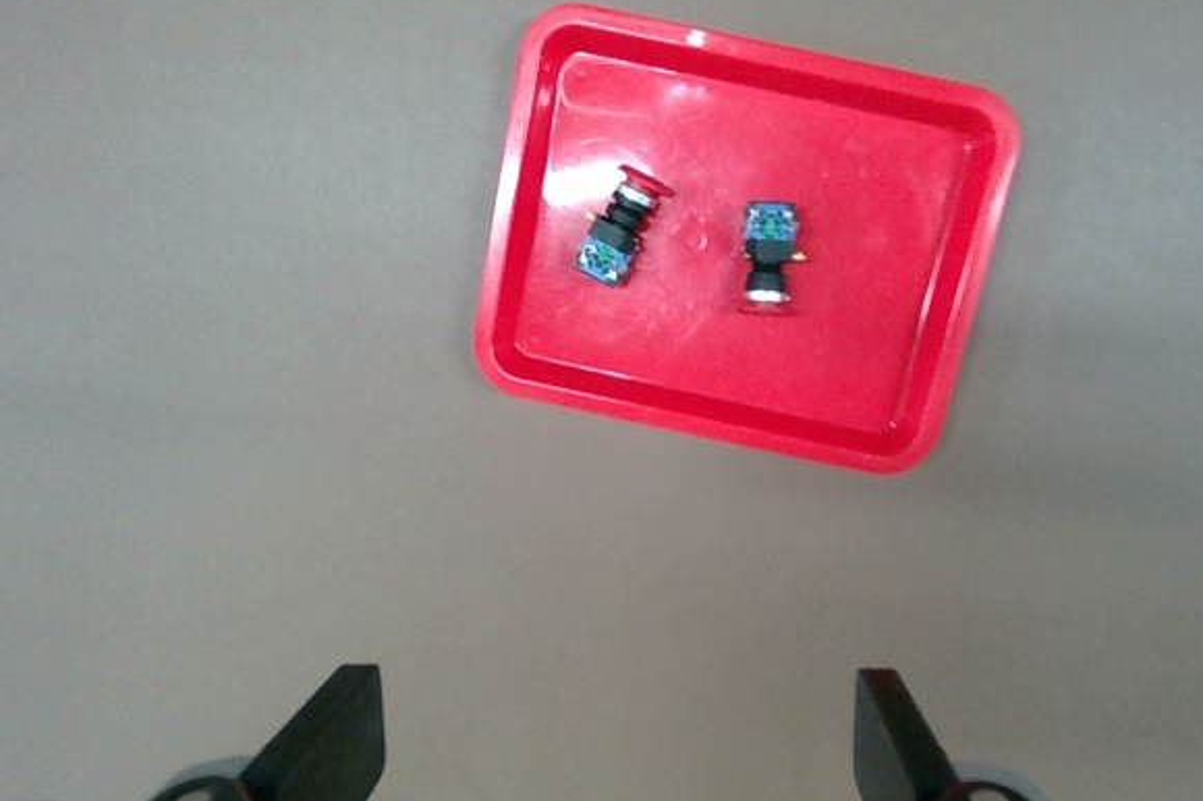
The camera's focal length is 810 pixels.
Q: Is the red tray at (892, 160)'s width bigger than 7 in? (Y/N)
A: Y
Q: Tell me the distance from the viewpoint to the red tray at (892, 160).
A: 552 mm
